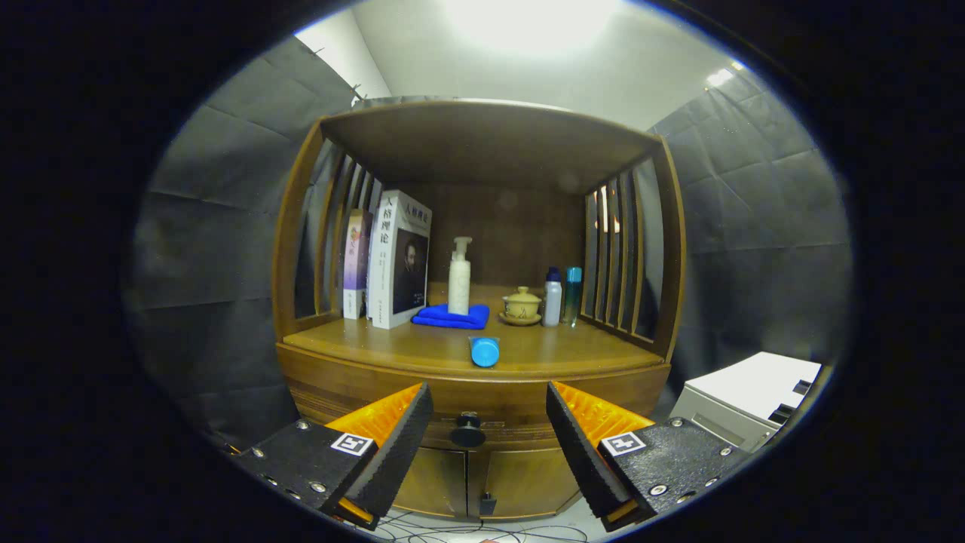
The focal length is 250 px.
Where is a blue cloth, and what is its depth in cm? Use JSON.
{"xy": [433, 315], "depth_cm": 45.3}
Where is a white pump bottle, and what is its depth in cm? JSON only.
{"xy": [461, 265], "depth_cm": 50.6}
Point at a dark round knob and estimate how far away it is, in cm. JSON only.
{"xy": [467, 436], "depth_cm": 20.9}
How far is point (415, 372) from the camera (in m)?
0.25
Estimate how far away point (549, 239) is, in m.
0.62
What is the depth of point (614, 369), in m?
0.27
